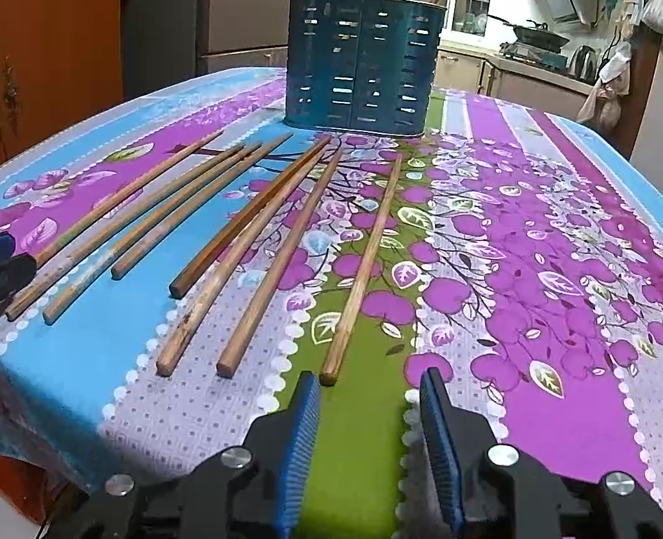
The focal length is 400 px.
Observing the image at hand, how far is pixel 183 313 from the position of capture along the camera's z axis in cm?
16.2

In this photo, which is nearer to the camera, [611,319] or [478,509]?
[478,509]

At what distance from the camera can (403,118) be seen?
14.39 inches

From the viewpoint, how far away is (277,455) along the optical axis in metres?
0.08

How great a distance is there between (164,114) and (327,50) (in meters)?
0.24

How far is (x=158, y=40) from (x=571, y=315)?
1169 millimetres

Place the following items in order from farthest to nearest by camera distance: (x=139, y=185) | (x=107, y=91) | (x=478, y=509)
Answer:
(x=107, y=91), (x=139, y=185), (x=478, y=509)

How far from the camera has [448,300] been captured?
0.18 metres

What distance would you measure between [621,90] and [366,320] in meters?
1.62

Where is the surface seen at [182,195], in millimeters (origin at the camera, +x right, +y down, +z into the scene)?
(-101, -51, 250)

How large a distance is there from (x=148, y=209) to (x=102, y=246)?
1.84 inches

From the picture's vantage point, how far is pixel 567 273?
201 millimetres

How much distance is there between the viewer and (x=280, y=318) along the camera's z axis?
16.3cm

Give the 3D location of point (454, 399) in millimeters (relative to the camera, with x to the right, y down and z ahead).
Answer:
(44, 47, 131)

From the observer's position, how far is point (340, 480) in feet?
0.35

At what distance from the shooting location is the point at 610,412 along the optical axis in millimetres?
122

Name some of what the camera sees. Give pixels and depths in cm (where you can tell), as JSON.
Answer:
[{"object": "holder", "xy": [364, 59], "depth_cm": 33.3}, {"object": "orange cabinet", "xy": [4, 77]}]

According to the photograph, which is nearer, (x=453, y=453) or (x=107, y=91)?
(x=453, y=453)
